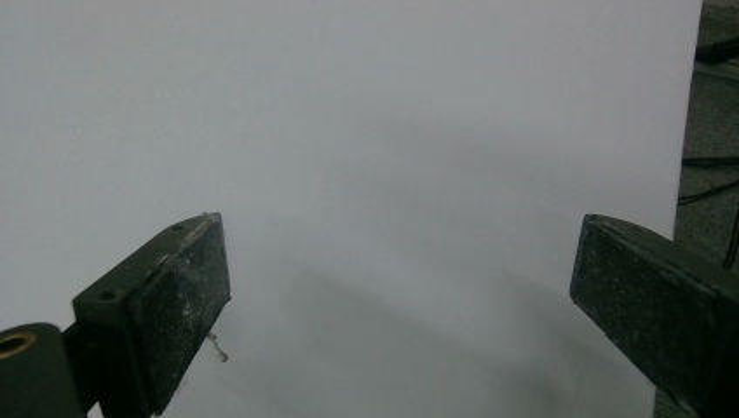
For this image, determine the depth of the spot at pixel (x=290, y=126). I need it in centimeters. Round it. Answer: About 16 centimeters.
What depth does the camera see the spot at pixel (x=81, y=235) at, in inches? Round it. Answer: About 6 inches.
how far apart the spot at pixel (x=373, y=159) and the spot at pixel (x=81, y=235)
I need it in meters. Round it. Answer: About 0.11 meters.
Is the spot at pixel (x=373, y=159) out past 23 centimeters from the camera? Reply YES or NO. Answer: NO.
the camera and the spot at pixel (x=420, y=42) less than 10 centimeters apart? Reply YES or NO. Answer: NO.
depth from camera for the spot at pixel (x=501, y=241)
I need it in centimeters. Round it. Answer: About 12 centimeters.
